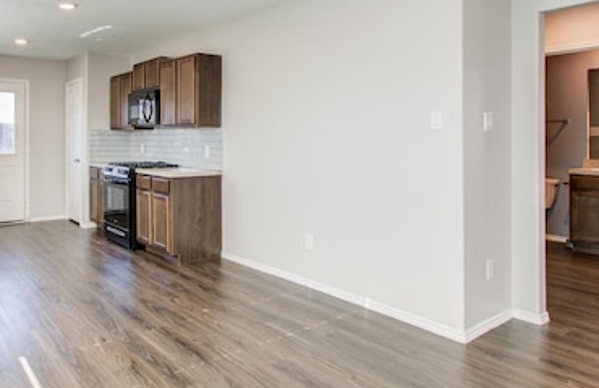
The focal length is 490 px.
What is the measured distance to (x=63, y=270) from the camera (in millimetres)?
4252

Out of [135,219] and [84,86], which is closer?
[135,219]

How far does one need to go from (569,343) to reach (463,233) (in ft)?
2.85

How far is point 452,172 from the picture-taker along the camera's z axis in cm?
314

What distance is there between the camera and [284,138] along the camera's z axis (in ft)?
13.8

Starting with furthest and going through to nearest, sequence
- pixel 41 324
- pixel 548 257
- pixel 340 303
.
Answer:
pixel 548 257
pixel 340 303
pixel 41 324

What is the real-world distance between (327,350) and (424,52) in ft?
6.31

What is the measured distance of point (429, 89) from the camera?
3189 millimetres

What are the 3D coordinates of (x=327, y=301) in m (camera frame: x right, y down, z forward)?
(0.18, 0.77, 3.77)

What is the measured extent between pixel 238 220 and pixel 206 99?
125 cm

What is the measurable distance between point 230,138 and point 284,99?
0.88 m

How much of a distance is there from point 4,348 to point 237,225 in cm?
242

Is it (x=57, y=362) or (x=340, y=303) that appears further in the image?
(x=340, y=303)

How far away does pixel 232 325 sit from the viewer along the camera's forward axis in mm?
3218

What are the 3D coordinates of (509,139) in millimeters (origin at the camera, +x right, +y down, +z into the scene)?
(1385, -386, 3496)

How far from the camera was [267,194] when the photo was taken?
4435 millimetres

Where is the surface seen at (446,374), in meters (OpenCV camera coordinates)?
(0.72, 0.90, 2.75)

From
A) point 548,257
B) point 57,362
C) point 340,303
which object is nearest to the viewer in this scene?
point 57,362

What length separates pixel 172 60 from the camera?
4.97m

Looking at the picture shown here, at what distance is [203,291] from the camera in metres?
3.86

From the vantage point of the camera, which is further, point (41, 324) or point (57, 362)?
point (41, 324)

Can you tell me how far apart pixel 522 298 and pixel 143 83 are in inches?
170

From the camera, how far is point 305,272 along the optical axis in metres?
4.14
